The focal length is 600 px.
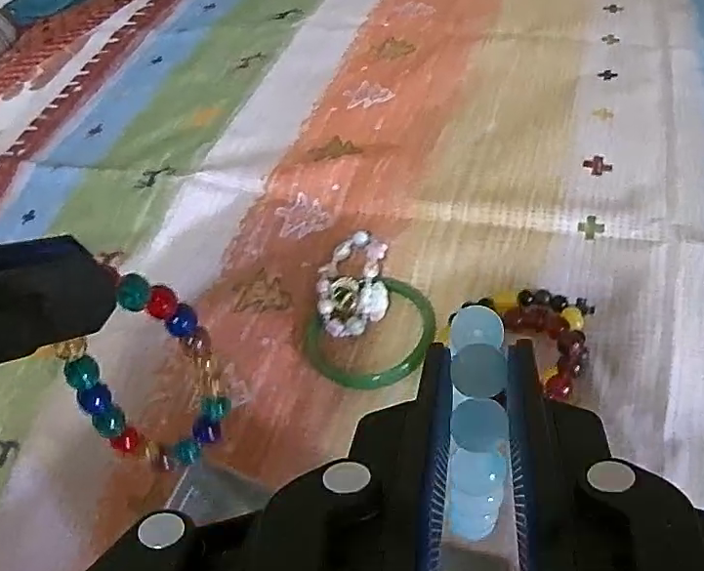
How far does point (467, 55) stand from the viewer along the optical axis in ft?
1.60

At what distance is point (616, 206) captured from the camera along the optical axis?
1.153ft

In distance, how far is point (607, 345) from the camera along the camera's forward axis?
302 millimetres

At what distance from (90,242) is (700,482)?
0.44 metres

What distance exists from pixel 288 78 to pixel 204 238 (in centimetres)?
18.7

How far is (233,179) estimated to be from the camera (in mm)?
449

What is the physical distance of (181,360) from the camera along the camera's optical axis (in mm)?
357

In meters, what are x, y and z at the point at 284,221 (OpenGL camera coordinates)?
(-0.047, 0.044, -0.415)

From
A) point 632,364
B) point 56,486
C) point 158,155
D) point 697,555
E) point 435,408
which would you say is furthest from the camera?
point 158,155

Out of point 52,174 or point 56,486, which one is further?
point 52,174

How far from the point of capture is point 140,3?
73.4 centimetres

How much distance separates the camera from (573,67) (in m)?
0.45

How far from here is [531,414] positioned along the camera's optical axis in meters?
0.10

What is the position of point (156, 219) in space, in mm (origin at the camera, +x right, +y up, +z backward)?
(-151, 47, -441)

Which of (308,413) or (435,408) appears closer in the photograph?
(435,408)

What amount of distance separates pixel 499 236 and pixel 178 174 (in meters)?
0.26

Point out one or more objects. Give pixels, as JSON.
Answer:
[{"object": "multicolour bead bracelet", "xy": [148, 374]}]

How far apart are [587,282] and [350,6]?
405 mm
